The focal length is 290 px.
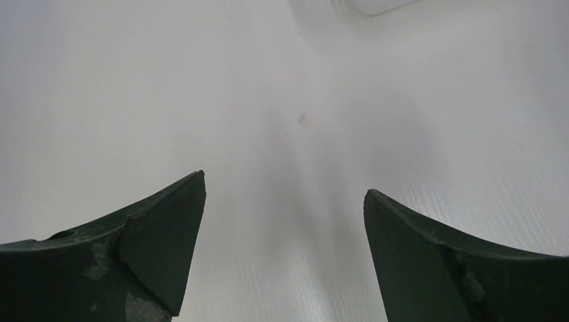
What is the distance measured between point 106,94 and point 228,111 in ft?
0.528

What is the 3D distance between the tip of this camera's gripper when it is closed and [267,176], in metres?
0.119

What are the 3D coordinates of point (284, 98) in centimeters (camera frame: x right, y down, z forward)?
(-0.1, -6.2, 28.1)

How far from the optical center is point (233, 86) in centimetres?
29.8

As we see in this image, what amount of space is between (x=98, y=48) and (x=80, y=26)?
2.10 inches

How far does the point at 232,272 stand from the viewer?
10.04 inches

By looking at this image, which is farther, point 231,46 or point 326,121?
point 231,46

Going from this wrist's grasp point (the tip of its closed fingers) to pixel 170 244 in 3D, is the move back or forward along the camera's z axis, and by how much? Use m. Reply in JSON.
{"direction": "back", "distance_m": 0.041}

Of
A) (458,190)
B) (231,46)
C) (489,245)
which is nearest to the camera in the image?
(489,245)

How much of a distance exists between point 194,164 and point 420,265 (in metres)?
0.242

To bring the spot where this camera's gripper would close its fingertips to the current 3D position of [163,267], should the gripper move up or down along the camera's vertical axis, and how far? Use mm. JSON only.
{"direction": "down", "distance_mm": 21}

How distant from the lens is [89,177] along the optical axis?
12.39 inches

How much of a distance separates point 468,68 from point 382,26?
85 mm

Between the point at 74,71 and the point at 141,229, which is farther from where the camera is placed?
the point at 74,71

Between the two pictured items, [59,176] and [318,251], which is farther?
[59,176]

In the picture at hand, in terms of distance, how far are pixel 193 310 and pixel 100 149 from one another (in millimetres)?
202

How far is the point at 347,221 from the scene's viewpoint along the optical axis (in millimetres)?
242

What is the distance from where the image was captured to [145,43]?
1.118ft

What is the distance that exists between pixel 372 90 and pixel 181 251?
214mm

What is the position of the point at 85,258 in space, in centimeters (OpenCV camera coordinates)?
(-4.5, 2.2, 6.4)

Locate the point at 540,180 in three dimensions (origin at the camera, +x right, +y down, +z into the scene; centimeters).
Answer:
(19.1, 1.4, 21.6)

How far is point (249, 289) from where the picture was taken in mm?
248

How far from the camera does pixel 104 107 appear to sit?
0.333m

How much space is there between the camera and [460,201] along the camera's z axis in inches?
8.88

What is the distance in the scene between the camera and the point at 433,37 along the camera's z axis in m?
0.260

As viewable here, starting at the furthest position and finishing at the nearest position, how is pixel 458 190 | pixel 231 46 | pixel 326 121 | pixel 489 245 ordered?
1. pixel 231 46
2. pixel 326 121
3. pixel 458 190
4. pixel 489 245

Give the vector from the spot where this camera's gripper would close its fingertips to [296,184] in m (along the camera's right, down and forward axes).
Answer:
(0.013, 0.003, 0.110)
